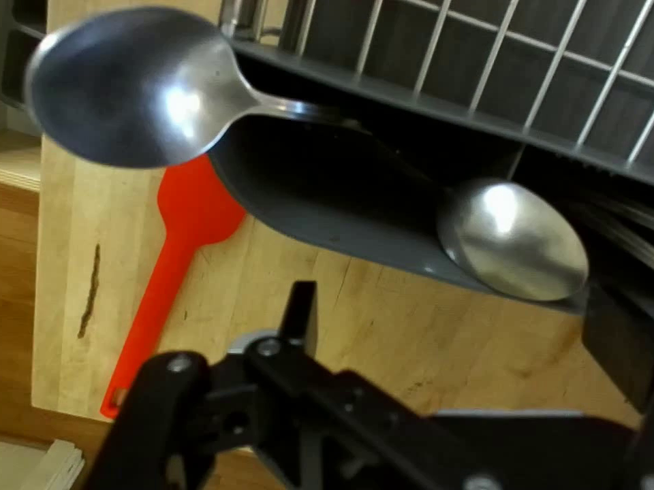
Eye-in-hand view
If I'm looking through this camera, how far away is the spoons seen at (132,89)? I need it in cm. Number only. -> 12.0
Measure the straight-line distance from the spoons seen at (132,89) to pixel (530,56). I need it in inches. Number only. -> 7.9
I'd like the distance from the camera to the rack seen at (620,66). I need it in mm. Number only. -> 245
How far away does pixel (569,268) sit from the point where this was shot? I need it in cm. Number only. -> 16.4
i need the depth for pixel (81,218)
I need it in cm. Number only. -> 34.0
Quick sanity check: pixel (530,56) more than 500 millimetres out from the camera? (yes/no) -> no
